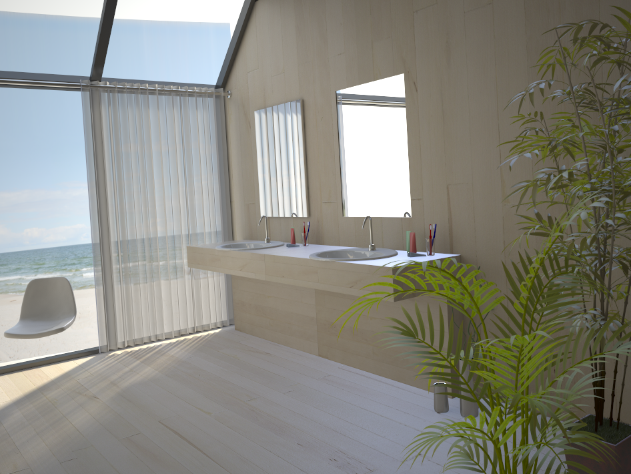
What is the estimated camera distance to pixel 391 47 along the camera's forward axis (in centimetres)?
353

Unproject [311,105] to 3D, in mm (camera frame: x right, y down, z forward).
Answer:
(-31, -950, 4235)

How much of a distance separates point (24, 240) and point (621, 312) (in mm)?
13573

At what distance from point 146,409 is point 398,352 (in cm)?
149

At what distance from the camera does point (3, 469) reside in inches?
109

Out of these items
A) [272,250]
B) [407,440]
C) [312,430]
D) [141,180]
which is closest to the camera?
[407,440]

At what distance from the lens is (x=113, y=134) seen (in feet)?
15.2

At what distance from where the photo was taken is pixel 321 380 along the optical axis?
3.72 meters

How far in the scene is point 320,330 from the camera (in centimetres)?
418

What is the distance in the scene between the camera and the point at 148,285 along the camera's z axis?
190 inches

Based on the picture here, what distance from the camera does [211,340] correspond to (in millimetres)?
4868

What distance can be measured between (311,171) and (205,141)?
49.0 inches

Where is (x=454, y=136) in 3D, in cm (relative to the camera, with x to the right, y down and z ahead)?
(77, -55, 323)

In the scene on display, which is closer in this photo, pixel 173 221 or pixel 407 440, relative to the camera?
pixel 407 440

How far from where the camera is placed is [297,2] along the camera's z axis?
4242mm

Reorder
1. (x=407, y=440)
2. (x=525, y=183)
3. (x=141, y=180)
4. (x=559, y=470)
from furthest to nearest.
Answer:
1. (x=141, y=180)
2. (x=407, y=440)
3. (x=525, y=183)
4. (x=559, y=470)

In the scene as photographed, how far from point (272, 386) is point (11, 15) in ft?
42.7

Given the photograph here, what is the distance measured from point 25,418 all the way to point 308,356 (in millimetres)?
1794

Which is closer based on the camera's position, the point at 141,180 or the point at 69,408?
the point at 69,408

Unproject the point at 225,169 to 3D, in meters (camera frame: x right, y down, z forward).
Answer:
(-0.78, -0.59, 5.15)

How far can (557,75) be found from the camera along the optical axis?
8.88ft

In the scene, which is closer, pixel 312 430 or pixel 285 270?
pixel 312 430

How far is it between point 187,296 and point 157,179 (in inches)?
39.8
